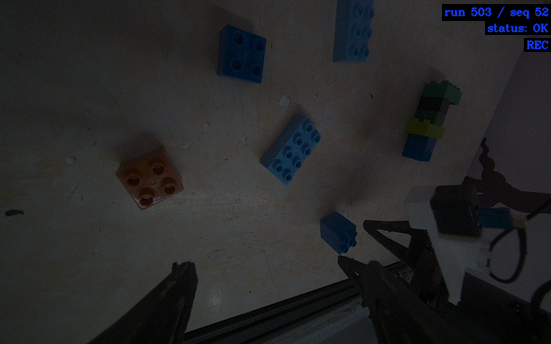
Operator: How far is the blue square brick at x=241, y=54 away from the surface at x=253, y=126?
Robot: 60 mm
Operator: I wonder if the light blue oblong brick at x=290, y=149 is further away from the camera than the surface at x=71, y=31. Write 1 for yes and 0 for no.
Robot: 1
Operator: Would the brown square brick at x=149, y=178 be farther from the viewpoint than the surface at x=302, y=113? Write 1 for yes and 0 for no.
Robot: 0
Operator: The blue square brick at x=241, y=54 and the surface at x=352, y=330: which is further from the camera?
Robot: the surface at x=352, y=330
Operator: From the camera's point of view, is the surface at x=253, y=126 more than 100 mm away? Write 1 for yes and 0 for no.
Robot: 1
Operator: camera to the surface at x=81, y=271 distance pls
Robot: 149 mm
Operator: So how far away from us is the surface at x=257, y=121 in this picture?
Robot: 186 mm
